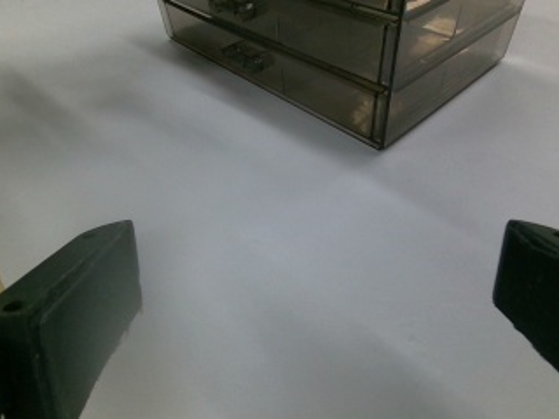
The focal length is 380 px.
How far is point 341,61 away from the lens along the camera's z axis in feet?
0.638

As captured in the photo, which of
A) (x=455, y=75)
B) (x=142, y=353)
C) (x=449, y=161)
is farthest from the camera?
(x=455, y=75)

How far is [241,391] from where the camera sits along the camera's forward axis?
13.1cm

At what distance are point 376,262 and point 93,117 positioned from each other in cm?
20.8

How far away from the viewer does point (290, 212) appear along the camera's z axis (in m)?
0.183

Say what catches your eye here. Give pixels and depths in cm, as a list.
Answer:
- box [332,53]: 19.5 cm

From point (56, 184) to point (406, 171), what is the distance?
0.190 metres

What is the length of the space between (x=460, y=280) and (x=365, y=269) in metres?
0.037

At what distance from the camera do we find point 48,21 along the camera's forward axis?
1.253ft

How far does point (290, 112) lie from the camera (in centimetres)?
23.8

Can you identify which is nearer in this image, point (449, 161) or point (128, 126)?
point (449, 161)

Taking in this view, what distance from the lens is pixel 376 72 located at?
0.596 ft

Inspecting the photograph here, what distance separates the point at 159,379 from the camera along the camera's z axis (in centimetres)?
13.6

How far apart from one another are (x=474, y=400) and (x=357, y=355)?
3.9 centimetres

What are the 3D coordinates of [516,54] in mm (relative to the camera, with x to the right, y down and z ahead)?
(166, -108, 262)

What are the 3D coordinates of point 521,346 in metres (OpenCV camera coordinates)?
(0.085, 0.048, 0.132)

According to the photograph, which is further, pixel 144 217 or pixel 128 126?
pixel 128 126

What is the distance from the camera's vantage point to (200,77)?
27.8 centimetres
